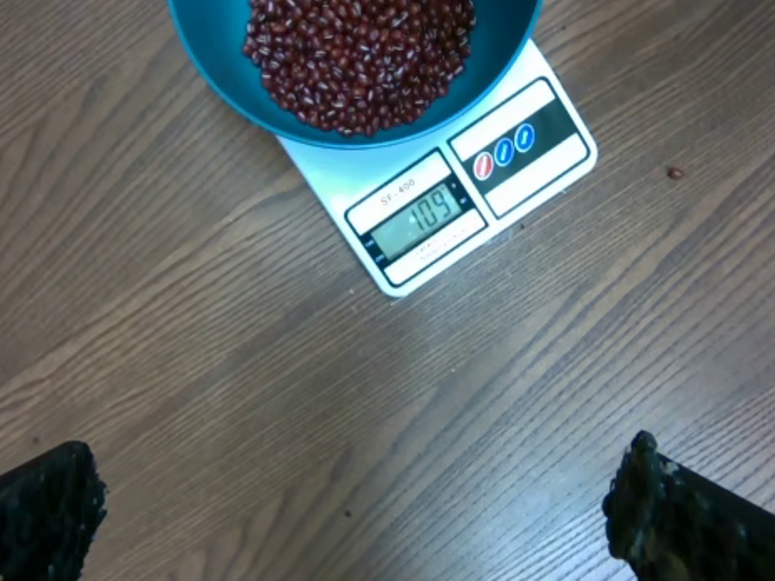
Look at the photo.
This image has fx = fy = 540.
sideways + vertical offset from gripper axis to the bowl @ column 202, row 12 left: 7.8 centimeters, then up: 7.4 centimeters
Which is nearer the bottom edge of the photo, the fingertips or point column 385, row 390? the fingertips
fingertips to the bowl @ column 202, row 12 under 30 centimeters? yes
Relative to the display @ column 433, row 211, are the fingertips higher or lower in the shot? lower
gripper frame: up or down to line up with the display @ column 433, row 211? down
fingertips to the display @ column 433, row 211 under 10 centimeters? no
